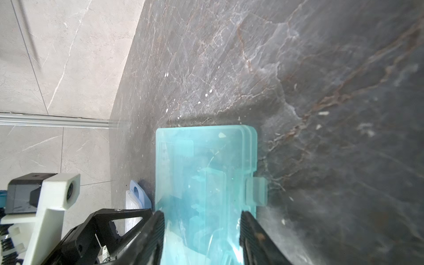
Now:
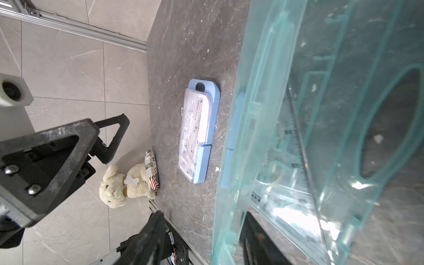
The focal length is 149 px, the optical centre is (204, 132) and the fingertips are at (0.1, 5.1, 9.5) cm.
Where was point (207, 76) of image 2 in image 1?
[143, 179]
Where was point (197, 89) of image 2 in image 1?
[134, 191]
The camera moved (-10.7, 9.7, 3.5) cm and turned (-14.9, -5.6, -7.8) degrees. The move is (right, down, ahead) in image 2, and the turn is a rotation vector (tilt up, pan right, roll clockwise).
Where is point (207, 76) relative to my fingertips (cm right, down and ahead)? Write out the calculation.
Match in image 1: (143, 179)
Lens distortion: small, but non-square pixels can throw off triangulation
Depth ≈ 29.8 cm
Right of the camera ≈ 0.6 cm
Down from the camera ≈ -10.4 cm
Offset = (right, down, depth) - fingertips = (0.6, -10.4, 29.8) - (0.1, 5.1, 9.5) = (0.5, -15.5, 20.3) cm
Is that point where the fingertips would close? no
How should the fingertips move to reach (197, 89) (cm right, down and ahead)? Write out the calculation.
Match in image 1: (134, 191)
Lens distortion: small, but non-square pixels can throw off triangulation
Depth ≈ 31.3 cm
Right of the camera ≈ -1.4 cm
Down from the camera ≈ -8.6 cm
Offset = (right, down, depth) - fingertips = (-1.4, -8.6, 31.3) - (0.1, 5.1, 9.5) = (-1.5, -13.7, 21.8) cm
Is that point where the fingertips would close? no
